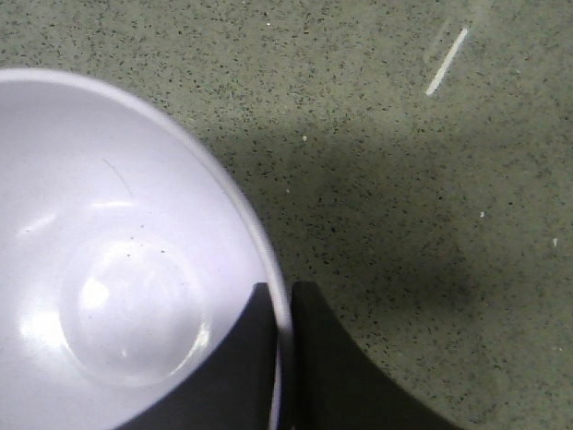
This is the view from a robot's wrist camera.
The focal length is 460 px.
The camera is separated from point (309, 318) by 0.10 m.
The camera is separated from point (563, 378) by 0.27 m.
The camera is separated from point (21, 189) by 0.15 m.
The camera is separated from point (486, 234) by 0.29 m.
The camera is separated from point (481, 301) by 0.28 m.
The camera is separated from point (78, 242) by 0.16 m.
